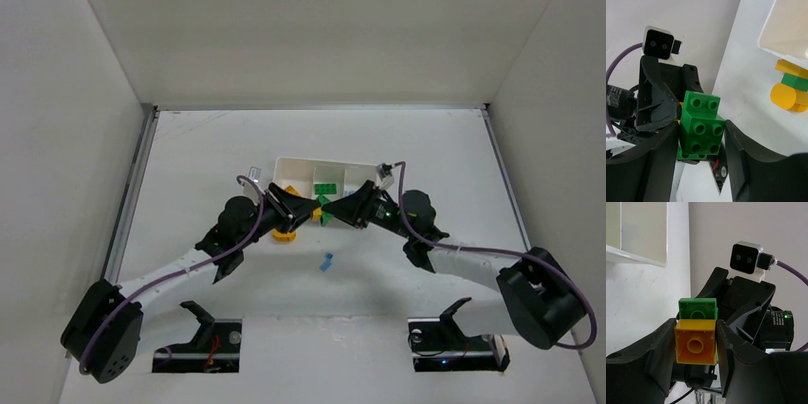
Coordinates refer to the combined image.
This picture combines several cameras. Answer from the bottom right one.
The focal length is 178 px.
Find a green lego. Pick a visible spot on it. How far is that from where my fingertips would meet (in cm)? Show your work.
Where the fingertips would meet: at (698, 322), depth ≈ 14.9 cm
Green lego: at (698, 309), depth ≈ 15.1 cm
Ahead = object depth - fingertip depth = 15.1 - 14.9 = 0.2 cm
Right of the fingertips ≈ -0.1 cm
Down from the fingertips ≈ -1.1 cm
Distance = √(ahead² + right² + down²) = √(0.2² + (-0.1)² + (-1.1)²) = 1.1 cm
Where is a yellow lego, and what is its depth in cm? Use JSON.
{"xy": [695, 350], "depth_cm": 13.8}
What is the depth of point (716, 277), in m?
0.255
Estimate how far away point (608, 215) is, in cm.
23.8
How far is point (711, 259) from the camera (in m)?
0.743
